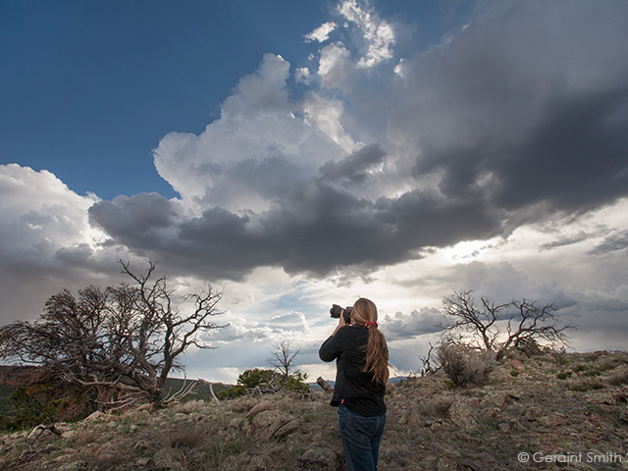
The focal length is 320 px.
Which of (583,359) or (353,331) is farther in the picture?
(583,359)

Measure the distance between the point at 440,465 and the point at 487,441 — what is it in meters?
1.41

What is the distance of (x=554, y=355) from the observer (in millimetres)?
13929

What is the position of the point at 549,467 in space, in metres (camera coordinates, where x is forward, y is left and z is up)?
(4.63, -3.35, -3.34)

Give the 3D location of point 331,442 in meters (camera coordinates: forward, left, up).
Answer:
(5.99, -0.31, -3.89)

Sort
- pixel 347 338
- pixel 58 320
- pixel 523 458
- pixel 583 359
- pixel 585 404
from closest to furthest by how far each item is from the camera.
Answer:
pixel 347 338
pixel 523 458
pixel 585 404
pixel 583 359
pixel 58 320

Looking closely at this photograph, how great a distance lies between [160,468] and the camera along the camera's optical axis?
5.20m

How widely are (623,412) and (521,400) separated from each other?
1.88m

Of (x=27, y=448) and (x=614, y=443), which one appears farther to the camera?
(x=27, y=448)

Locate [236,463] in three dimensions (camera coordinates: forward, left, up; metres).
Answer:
(5.04, 1.22, -3.62)

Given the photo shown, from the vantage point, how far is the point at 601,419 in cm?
581

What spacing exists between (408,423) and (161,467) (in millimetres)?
4925

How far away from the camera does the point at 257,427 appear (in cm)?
709

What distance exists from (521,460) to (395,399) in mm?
5234

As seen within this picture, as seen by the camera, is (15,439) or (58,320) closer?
(15,439)

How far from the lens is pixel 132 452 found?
19.7 ft

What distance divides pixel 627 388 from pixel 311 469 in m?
6.63

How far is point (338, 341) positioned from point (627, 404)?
21.4ft

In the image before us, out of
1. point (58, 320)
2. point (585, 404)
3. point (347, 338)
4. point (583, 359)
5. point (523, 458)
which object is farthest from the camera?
point (58, 320)

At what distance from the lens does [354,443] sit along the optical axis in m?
3.29

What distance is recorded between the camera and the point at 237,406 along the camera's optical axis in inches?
376

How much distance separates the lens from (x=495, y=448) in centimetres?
539

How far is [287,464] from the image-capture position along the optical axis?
5.07m
